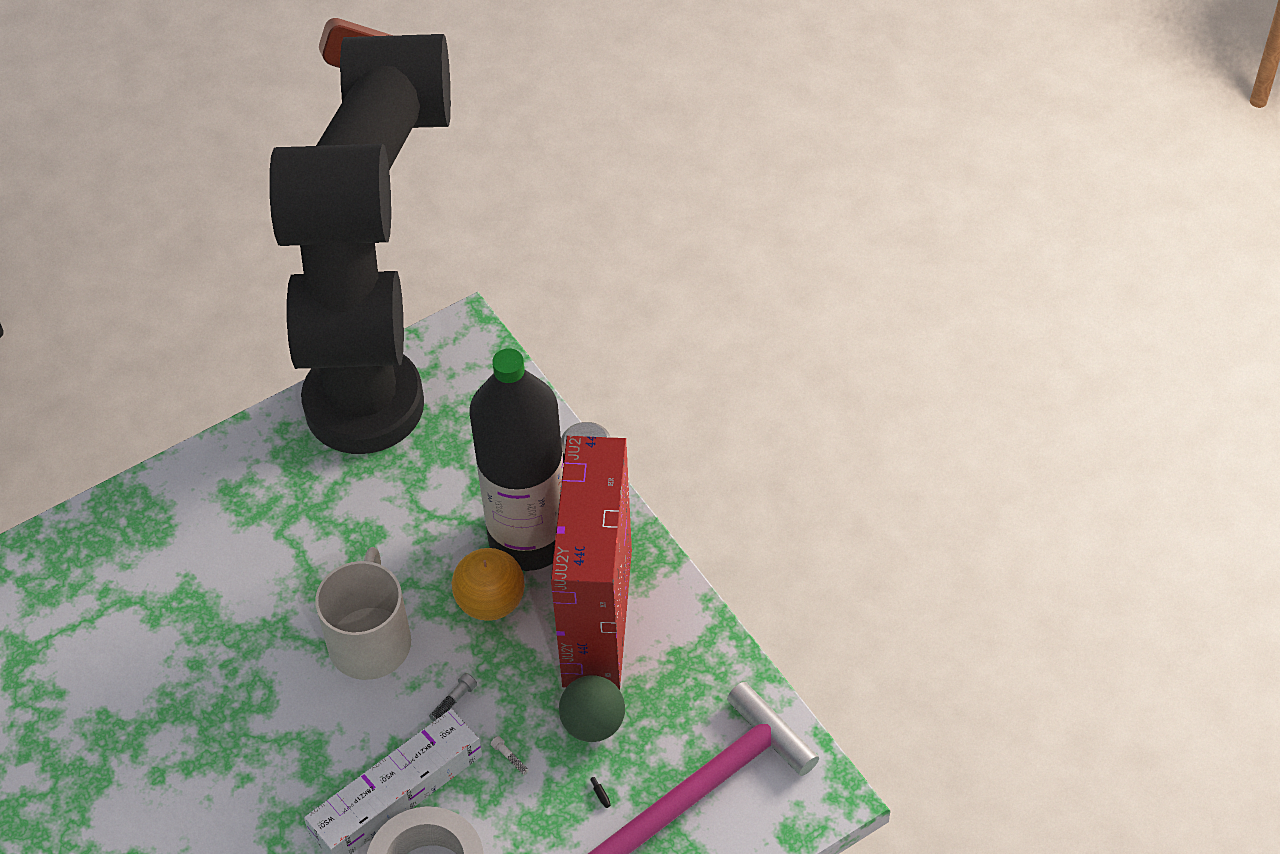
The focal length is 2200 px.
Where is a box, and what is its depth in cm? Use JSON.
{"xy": [394, 785], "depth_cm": 216.1}
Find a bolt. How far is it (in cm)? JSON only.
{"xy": [454, 695], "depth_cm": 224.4}
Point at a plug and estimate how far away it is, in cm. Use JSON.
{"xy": [600, 793], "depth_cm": 218.3}
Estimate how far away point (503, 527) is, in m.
2.287
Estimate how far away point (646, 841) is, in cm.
216.1
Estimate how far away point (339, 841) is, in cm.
212.7
